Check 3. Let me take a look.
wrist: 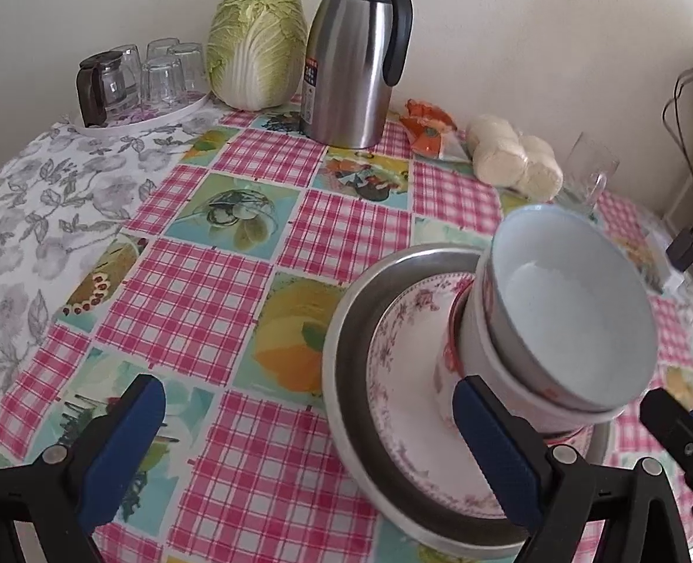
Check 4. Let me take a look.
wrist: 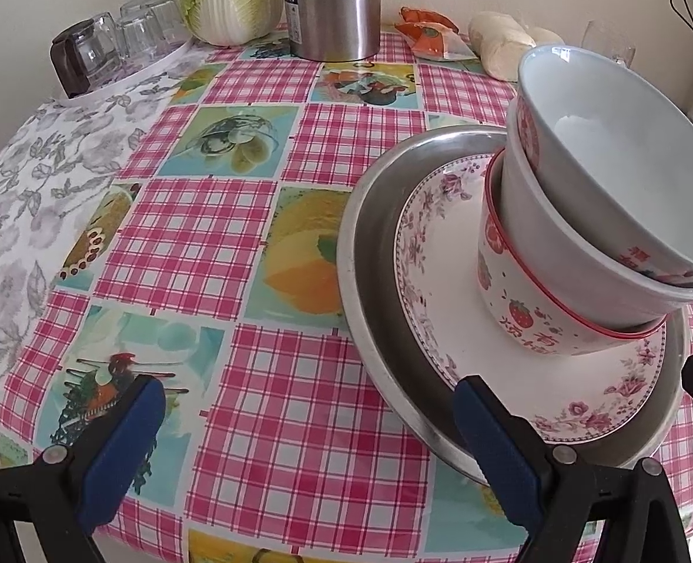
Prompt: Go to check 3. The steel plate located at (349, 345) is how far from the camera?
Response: approx. 8.5 inches

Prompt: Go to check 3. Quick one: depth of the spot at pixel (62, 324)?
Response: approx. 9.3 inches

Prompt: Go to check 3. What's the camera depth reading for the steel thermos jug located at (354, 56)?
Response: approx. 15.2 inches

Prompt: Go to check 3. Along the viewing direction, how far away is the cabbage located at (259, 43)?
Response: approx. 15.8 inches

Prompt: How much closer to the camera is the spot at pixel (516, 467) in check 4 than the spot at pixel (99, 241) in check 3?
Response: 9.1 inches

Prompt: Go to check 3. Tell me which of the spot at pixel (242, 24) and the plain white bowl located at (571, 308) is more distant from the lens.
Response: the spot at pixel (242, 24)

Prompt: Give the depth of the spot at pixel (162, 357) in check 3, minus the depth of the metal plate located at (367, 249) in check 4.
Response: 2.8 inches

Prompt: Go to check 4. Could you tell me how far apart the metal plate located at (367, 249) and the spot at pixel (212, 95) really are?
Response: approx. 12.4 inches

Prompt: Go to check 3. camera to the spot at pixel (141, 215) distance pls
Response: approx. 13.1 inches

